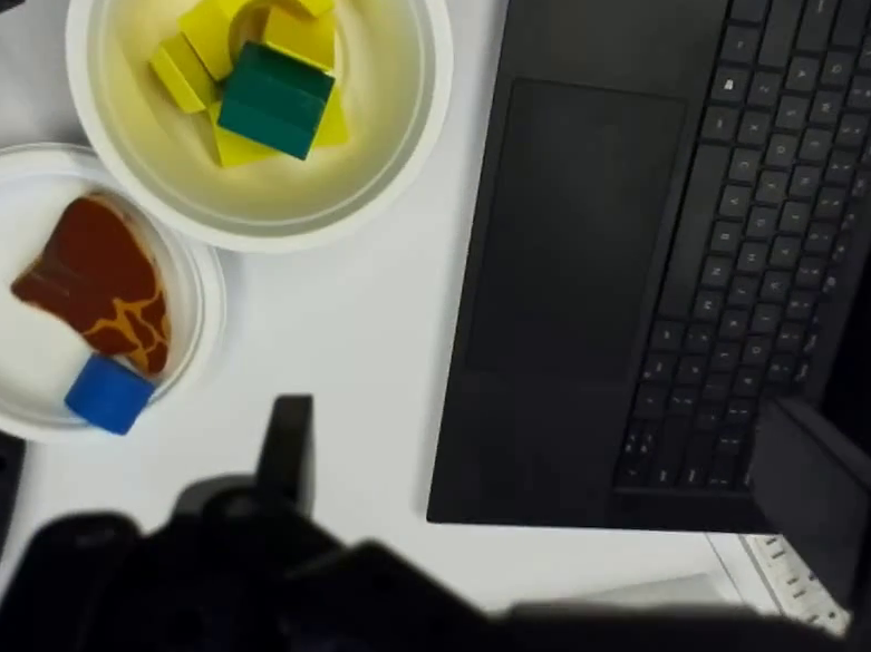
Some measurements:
From this view, does the green block at (277, 99) appear wider than 0.1 m?
A) Yes
B) No
-> B
Horizontal centring check: should the green block at (277, 99) move left or right, with the camera held still?
A) right
B) left
-> A
